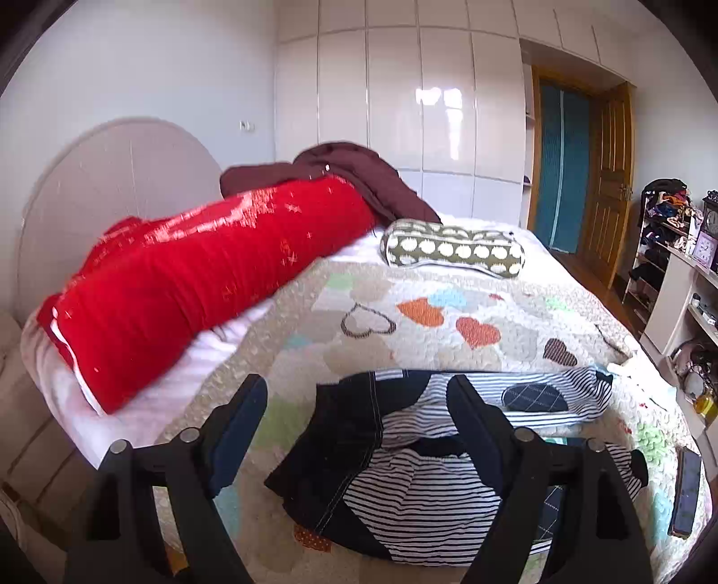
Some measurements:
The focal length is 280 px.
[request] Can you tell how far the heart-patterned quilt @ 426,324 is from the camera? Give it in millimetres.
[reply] Depth: 505 millimetres.
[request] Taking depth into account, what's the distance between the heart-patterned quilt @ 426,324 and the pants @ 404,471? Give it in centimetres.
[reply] Roughly 30.7 centimetres in a straight line.
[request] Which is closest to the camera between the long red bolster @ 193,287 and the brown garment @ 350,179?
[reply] The long red bolster, I think.
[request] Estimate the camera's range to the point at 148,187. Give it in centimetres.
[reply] 100.1 centimetres from the camera.
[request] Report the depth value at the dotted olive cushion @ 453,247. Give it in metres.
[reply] I'd estimate 0.701 metres.
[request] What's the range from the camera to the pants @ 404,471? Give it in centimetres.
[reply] It's about 24.0 centimetres away.
